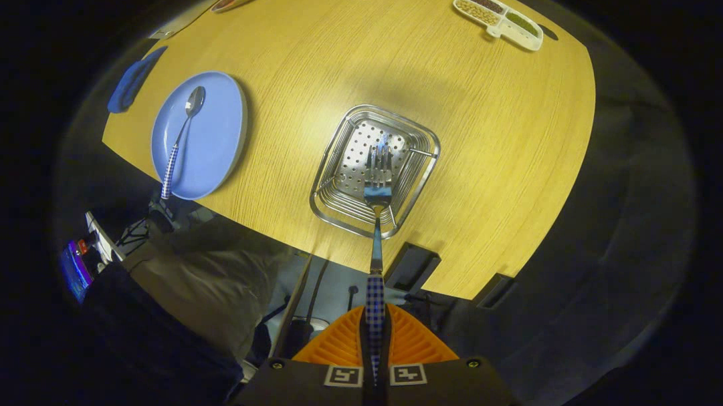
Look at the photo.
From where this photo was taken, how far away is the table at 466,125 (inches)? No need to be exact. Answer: 9 inches
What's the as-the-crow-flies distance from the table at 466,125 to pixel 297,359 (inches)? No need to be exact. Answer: 12 inches
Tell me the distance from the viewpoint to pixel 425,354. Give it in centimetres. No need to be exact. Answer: 7 centimetres
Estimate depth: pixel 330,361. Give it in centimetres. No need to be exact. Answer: 7 centimetres
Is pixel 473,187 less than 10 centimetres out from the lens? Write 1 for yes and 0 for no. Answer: 0
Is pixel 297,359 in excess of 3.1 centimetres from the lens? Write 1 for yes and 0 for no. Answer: 1
